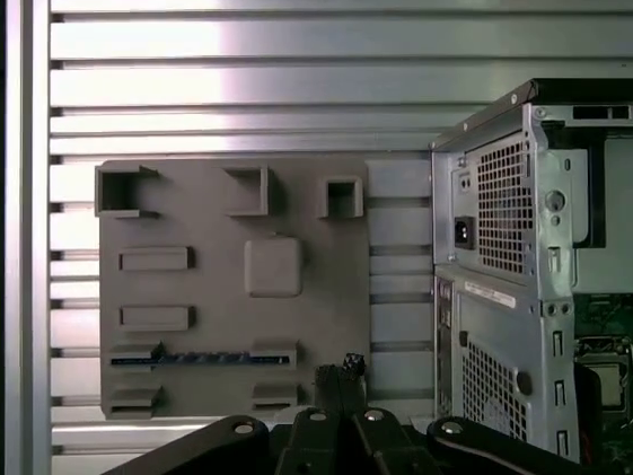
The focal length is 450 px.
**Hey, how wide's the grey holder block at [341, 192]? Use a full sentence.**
The grey holder block at [341, 192] measures 3.1 centimetres across.

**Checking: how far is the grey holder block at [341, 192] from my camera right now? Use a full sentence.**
From where the picture was taken, the grey holder block at [341, 192] is about 34.7 centimetres away.

